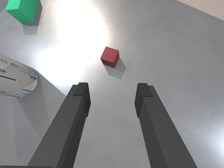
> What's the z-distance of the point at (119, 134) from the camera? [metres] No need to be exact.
0.18 metres.
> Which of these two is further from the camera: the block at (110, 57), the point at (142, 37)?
The point at (142, 37).
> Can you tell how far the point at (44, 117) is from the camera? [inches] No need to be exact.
8 inches.
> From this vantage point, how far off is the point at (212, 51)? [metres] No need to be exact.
0.20 metres.
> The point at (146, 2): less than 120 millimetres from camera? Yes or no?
No.
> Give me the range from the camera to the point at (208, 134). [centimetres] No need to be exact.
17 centimetres.
